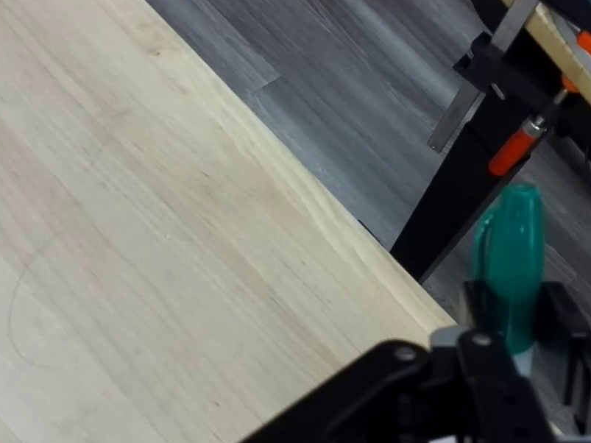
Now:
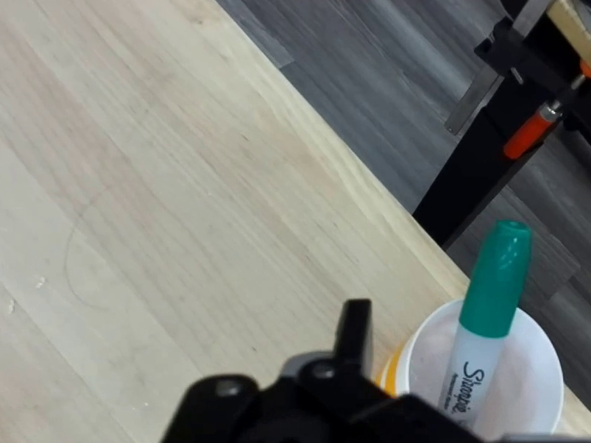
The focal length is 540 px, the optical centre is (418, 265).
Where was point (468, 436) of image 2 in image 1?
on the gripper
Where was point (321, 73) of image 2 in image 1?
[308, 89]
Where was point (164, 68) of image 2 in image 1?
[118, 104]
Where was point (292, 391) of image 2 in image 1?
on the gripper
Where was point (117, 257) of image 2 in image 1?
[66, 311]
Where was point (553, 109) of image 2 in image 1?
[537, 124]
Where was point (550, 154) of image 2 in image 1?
[543, 162]
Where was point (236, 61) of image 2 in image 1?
[196, 93]
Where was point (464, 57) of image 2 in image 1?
[452, 67]
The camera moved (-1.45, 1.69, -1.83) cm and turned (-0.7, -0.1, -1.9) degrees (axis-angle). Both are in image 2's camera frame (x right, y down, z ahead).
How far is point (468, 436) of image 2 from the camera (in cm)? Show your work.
In image 1: it moves with the camera, so can't triangulate
Estimated depth ≈ 8.8 cm
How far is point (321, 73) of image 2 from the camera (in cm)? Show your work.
In image 1: (308, 89)
Lens distortion: small
Without the rotation = (308, 89) rotated by (0.7, 0.1, 1.9) degrees = (315, 78)
Disparity in x = 315 − 321 = -6 px, too small to triangulate
Estimated depth ≈ 143.1 cm
